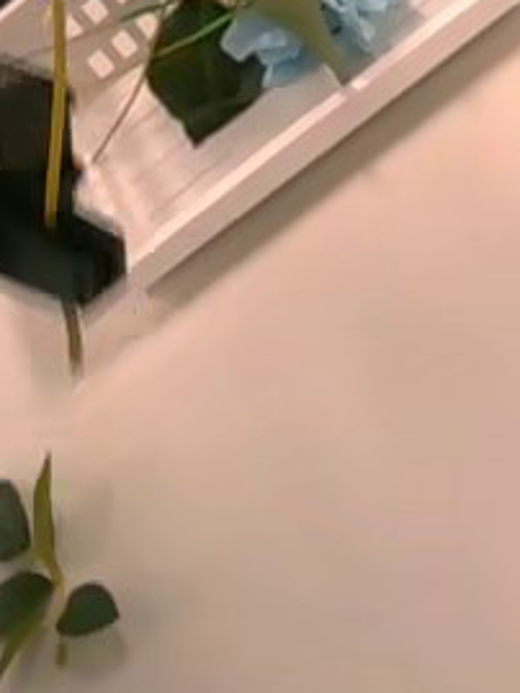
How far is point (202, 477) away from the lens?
1.798 ft

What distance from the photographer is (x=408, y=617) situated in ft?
1.48

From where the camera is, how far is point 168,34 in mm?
676

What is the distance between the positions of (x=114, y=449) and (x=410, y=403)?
181 millimetres

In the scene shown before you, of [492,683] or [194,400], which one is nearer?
[492,683]

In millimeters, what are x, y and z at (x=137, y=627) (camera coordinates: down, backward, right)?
(134, -518, -61)

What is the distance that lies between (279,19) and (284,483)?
298 mm

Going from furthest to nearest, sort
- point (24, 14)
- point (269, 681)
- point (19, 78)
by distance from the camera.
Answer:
point (24, 14), point (269, 681), point (19, 78)

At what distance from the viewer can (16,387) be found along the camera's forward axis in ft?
2.21

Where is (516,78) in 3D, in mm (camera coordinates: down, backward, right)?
(-155, -580, 148)

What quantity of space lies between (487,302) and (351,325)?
75 millimetres

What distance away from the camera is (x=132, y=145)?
0.74 metres

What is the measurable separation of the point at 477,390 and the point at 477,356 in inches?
0.71

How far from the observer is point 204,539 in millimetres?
526

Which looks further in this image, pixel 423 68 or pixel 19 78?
pixel 423 68

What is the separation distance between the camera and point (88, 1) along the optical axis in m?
0.75

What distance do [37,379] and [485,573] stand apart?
331 millimetres

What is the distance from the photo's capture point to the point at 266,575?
0.49 meters

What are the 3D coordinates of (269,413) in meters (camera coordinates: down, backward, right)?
(0.033, -0.547, 0.004)

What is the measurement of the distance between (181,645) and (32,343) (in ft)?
0.86

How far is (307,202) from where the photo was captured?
0.62 meters

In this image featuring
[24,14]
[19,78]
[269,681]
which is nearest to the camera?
[19,78]
